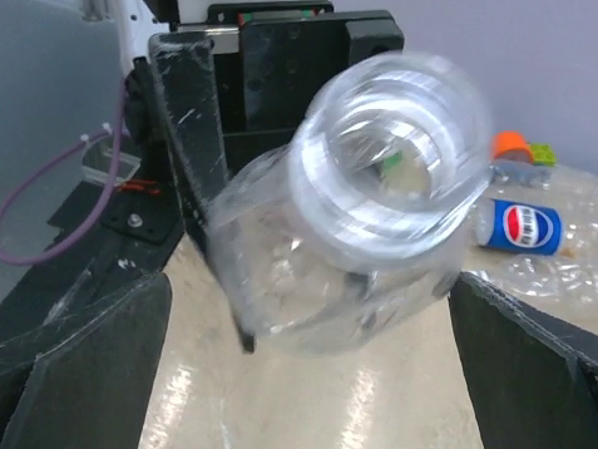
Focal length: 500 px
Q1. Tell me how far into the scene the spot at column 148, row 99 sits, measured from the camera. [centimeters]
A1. 44.0 cm

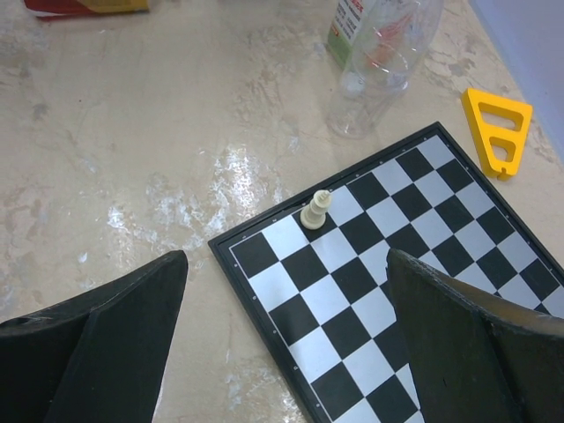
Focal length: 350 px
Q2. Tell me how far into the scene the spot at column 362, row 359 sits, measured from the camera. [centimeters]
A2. 31.3 cm

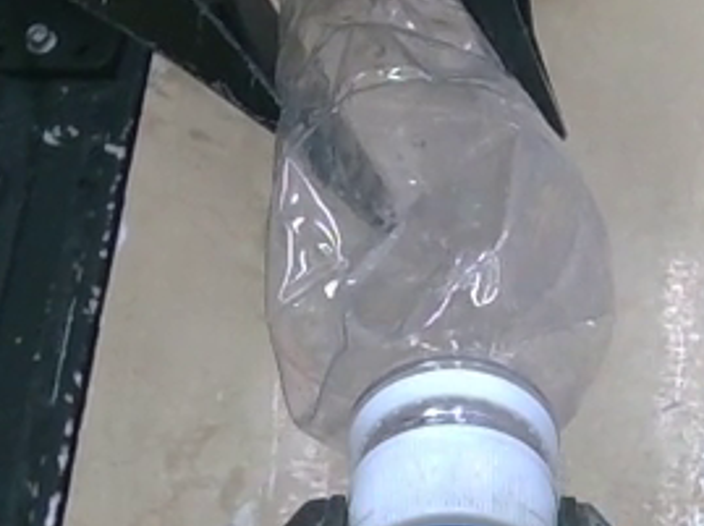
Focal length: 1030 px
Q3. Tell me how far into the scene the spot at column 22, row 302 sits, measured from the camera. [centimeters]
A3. 45.4 cm

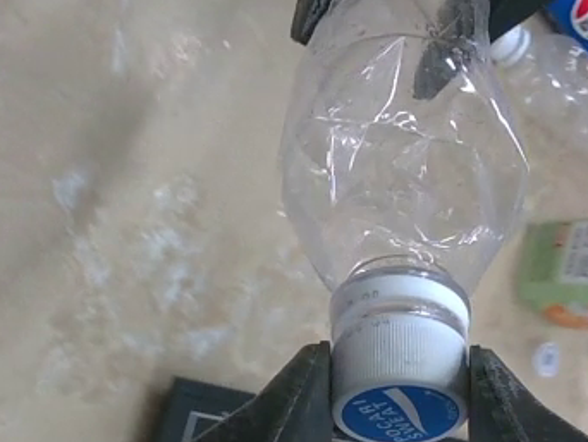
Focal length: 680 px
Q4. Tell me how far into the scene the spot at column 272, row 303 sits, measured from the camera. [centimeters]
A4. 39.5 cm

